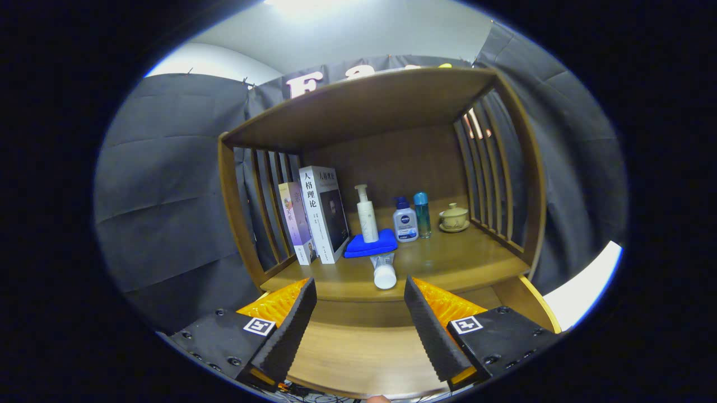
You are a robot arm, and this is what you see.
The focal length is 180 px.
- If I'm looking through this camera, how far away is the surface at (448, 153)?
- ~51.5 centimetres
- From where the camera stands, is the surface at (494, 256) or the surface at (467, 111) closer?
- The surface at (494, 256)
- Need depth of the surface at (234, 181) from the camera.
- ~31.5 centimetres
